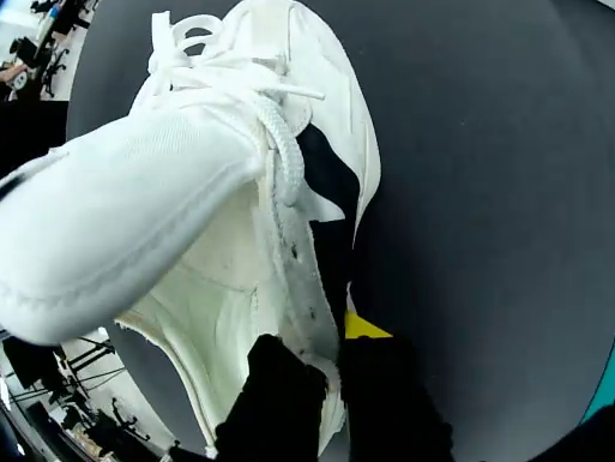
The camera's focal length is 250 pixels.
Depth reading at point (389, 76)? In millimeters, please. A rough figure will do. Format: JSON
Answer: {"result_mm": 141}
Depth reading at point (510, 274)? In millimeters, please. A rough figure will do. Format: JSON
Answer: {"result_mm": 139}
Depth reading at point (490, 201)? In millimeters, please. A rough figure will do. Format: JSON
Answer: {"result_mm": 137}
